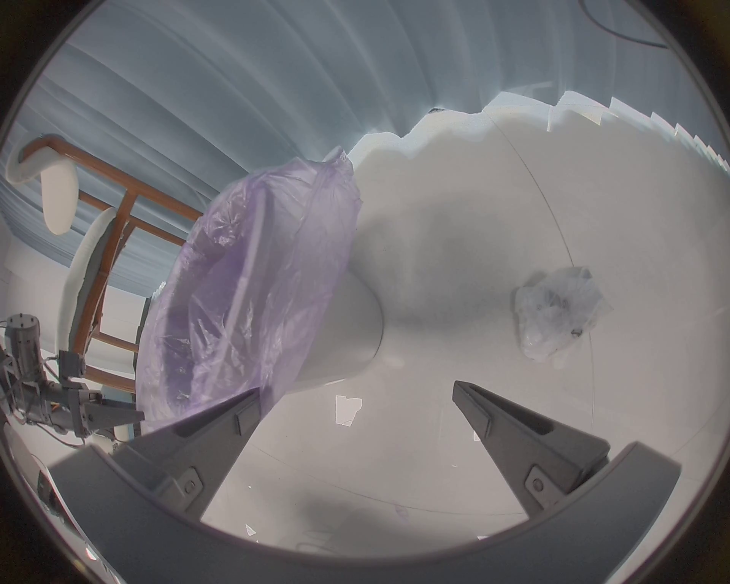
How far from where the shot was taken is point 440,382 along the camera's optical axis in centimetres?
23.3

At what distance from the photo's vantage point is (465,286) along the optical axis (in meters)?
0.261

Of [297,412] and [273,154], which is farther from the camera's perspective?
[273,154]

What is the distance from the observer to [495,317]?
22.5 cm

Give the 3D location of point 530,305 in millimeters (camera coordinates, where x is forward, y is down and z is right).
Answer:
(194, 16, 203)

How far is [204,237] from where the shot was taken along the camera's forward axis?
0.195 meters

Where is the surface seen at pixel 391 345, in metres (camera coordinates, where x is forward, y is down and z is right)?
(0.286, 0.079, 0.041)

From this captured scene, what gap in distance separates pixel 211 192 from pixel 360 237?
56.1 centimetres

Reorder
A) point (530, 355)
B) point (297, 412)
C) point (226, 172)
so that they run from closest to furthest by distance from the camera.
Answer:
point (530, 355) < point (297, 412) < point (226, 172)

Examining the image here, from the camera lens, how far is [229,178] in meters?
0.495

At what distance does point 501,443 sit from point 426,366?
204mm

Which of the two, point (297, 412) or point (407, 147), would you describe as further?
point (407, 147)

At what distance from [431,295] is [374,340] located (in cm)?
10.6

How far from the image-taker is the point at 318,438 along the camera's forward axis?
29.2 cm

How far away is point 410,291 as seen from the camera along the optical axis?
30.0 centimetres

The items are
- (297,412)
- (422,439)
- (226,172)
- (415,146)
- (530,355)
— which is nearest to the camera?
(530,355)

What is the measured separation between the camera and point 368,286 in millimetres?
339

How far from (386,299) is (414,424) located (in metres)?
0.191

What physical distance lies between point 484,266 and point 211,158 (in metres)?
0.742

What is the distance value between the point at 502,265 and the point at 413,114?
0.394 meters

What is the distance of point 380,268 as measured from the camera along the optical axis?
33.8 cm

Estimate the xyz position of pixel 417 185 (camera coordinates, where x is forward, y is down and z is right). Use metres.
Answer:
(0.358, -0.214, 0.107)

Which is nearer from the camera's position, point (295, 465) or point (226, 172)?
point (295, 465)
